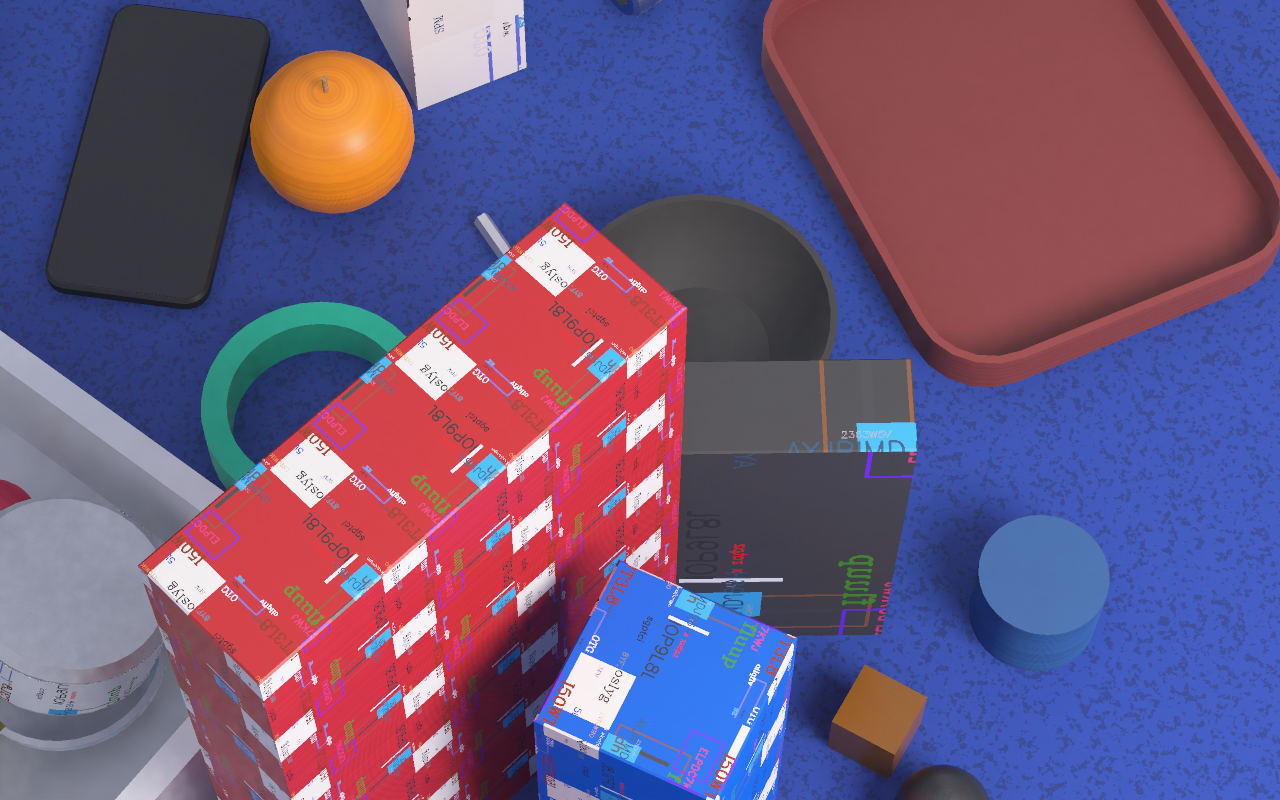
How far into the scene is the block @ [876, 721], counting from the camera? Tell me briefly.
Depth: 1.21 m.

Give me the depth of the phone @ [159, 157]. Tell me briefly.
Depth: 1.36 m.

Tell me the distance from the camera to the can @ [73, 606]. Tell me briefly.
1.18 m or so.

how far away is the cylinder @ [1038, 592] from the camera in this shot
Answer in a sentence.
It's 1.23 m away.

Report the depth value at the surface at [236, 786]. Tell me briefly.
Close to 1.10 m.

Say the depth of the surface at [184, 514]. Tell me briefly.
1.22 m or so.

